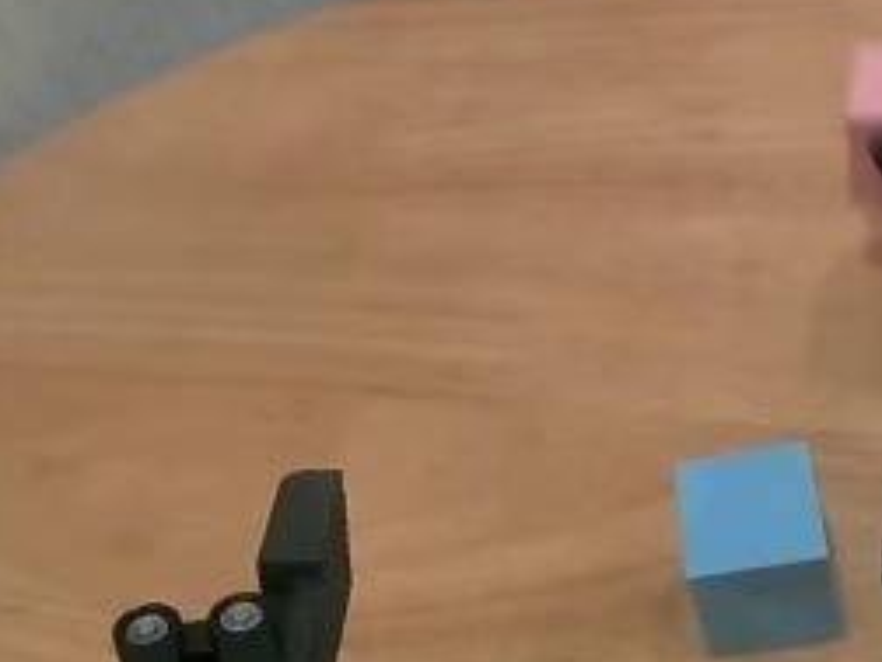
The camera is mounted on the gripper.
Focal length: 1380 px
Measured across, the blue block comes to 29 millimeters.
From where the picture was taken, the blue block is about 289 millimeters away.
